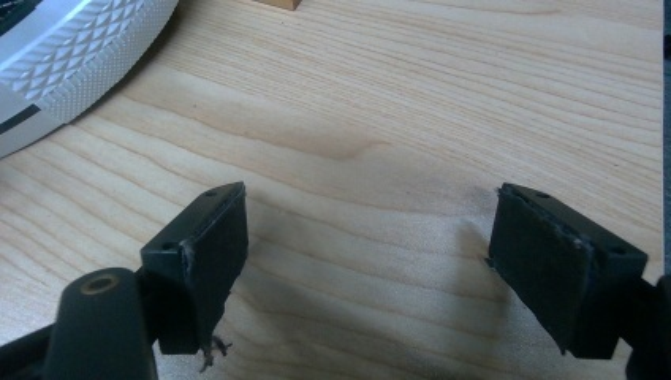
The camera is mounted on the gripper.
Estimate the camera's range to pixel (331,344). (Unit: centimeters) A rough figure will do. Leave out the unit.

9

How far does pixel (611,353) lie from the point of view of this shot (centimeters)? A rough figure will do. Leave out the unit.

6

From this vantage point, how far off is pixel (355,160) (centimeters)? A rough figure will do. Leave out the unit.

12

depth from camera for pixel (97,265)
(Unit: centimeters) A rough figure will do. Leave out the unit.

10

